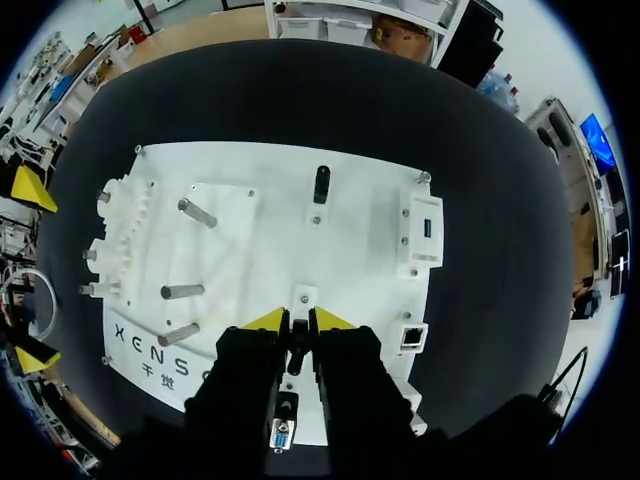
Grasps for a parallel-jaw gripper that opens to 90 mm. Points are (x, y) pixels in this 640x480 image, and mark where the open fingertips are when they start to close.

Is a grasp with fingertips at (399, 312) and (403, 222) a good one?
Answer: No

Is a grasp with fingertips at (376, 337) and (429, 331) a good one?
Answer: Yes

